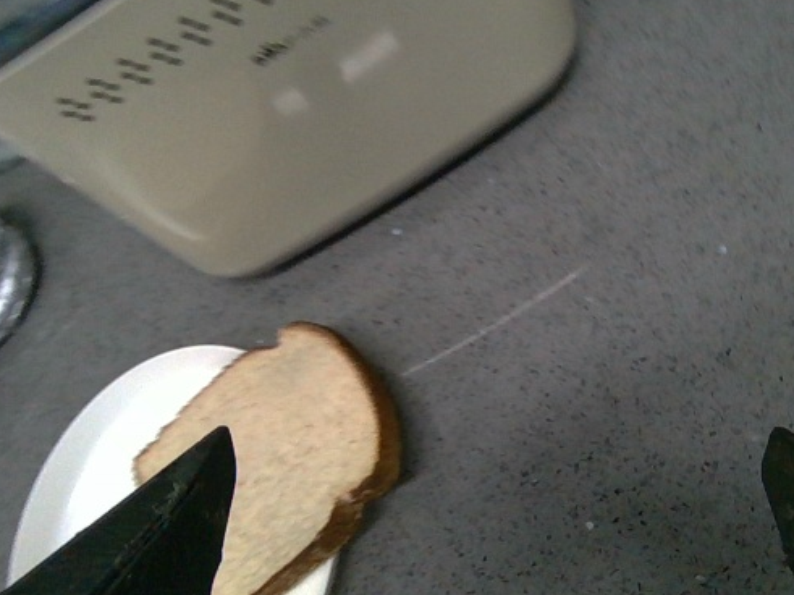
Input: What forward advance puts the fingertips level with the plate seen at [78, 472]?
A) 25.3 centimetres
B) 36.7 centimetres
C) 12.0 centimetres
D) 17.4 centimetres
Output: D) 17.4 centimetres
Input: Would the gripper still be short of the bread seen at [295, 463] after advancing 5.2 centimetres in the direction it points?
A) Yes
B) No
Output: A) Yes
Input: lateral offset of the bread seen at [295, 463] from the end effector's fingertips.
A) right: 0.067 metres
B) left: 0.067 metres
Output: B) left: 0.067 metres
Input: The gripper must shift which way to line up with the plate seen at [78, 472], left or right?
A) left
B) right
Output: A) left
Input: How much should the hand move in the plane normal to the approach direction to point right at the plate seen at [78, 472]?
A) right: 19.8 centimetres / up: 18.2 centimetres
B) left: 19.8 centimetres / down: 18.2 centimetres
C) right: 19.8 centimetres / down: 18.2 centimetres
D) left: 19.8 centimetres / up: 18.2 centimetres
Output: B) left: 19.8 centimetres / down: 18.2 centimetres
